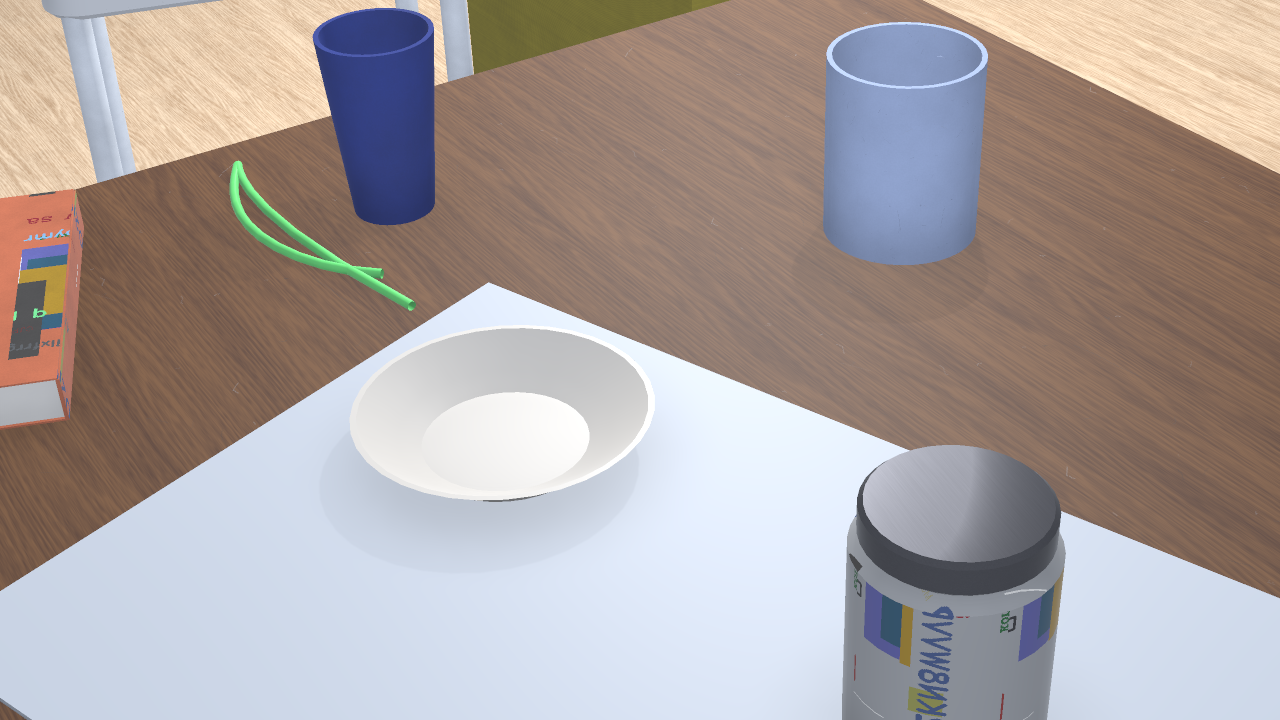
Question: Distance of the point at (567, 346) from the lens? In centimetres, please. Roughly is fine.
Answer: 93cm, roughly.

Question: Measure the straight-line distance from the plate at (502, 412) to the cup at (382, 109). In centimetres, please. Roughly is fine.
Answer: That's roughly 22cm.

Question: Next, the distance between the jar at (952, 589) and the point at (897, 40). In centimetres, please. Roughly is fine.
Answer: The distance is about 48cm.

